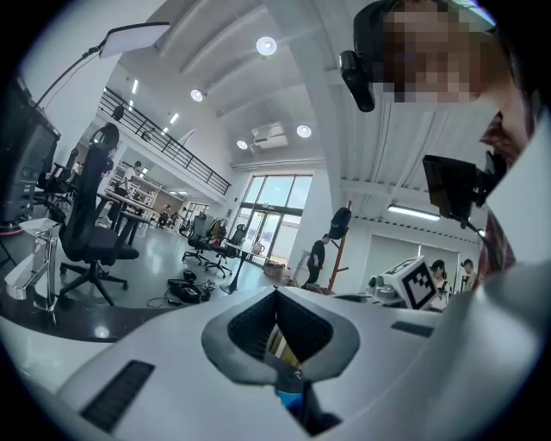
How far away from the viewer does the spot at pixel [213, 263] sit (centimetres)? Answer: Roughly 268.5 centimetres.
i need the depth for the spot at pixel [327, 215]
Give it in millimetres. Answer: Roughly 4327 millimetres.
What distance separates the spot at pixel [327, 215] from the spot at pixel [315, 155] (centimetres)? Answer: Roughly 262.3 centimetres.
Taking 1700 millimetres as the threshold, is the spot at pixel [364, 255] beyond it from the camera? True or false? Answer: True.
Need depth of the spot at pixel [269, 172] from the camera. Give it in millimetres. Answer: Roughly 6230 millimetres.
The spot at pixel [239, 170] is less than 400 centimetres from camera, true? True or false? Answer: False.
